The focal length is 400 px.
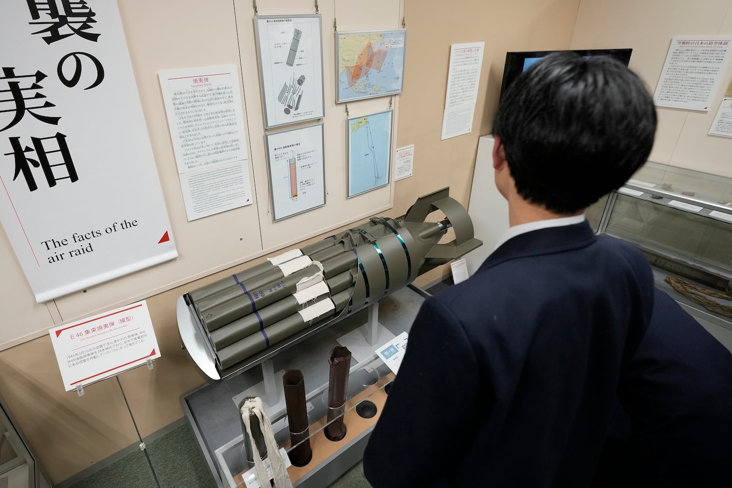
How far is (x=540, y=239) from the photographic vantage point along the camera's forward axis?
25.0 inches

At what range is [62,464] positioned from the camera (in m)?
1.63

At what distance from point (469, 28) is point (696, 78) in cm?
137

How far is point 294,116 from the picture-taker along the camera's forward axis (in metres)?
1.62

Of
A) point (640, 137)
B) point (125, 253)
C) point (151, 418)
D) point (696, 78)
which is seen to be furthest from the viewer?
point (696, 78)

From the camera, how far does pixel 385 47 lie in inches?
70.6

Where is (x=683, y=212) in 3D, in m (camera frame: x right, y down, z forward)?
(1.91, -0.19, 2.47)

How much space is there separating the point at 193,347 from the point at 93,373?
0.30m

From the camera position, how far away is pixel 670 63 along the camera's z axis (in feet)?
7.88

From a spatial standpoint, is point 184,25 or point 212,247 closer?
point 184,25

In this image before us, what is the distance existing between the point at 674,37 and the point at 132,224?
297cm

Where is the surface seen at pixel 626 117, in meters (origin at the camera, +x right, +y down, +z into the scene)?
(0.35, -0.17, 0.54)

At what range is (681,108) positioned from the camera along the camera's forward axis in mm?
2427

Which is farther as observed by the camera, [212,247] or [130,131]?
[212,247]

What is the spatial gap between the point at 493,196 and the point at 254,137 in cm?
161

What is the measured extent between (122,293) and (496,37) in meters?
2.25

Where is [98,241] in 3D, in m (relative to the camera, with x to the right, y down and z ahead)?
(-0.92, -0.01, 1.36)

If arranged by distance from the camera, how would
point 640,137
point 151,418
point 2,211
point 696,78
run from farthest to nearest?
1. point 696,78
2. point 151,418
3. point 2,211
4. point 640,137

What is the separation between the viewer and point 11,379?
1389 mm

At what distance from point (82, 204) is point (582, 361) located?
4.75 feet

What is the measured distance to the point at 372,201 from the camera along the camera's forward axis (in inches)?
84.7

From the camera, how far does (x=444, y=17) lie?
1.98 meters

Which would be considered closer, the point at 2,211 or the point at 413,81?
the point at 2,211
